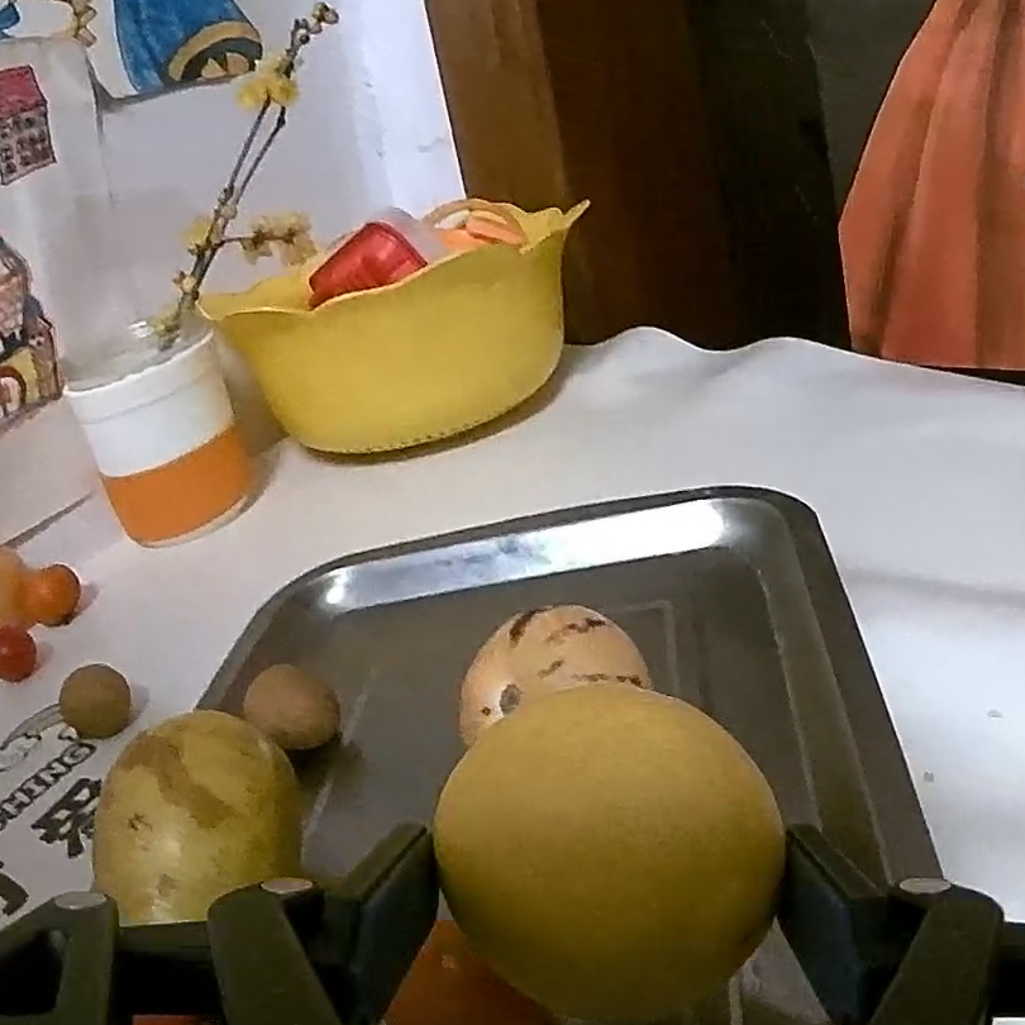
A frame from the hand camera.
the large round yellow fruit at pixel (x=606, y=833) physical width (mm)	48
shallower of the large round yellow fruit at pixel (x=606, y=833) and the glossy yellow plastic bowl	large round yellow fruit
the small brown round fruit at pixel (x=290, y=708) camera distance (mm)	272
